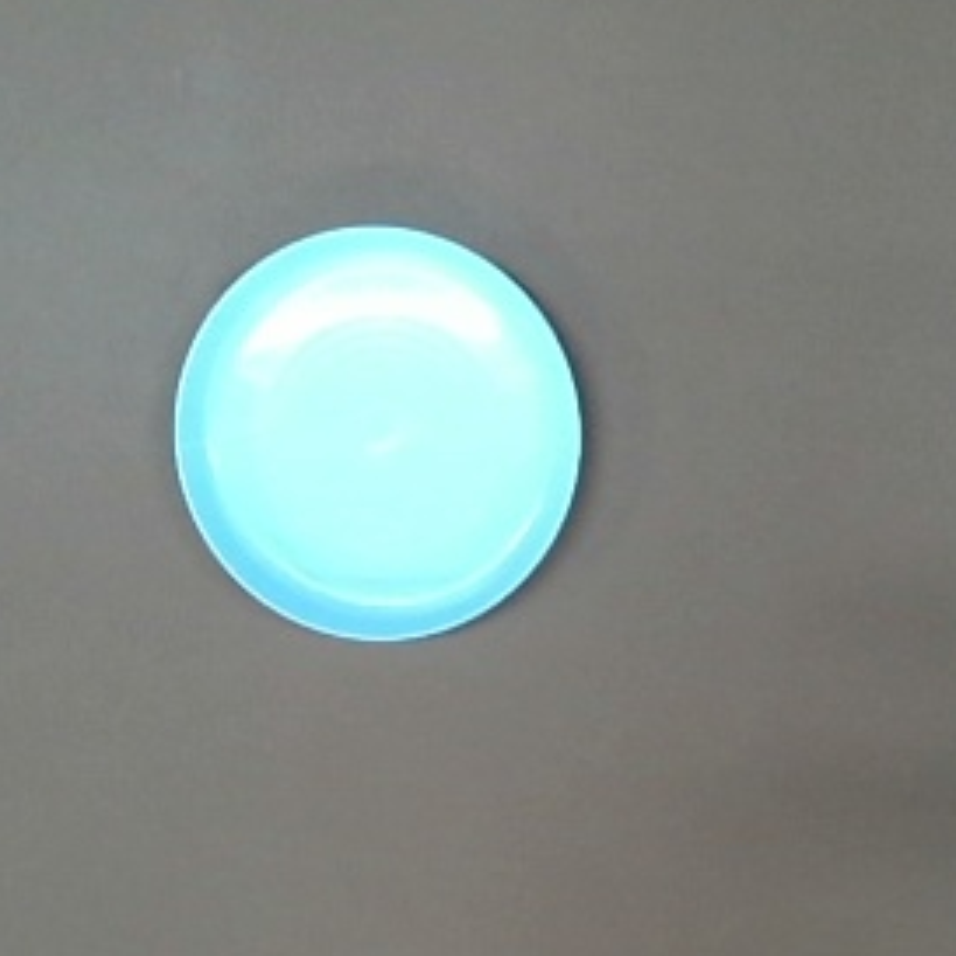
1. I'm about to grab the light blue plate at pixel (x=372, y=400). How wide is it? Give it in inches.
roughly 7.2 inches
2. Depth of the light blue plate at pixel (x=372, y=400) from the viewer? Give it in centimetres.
roughly 61.7 centimetres
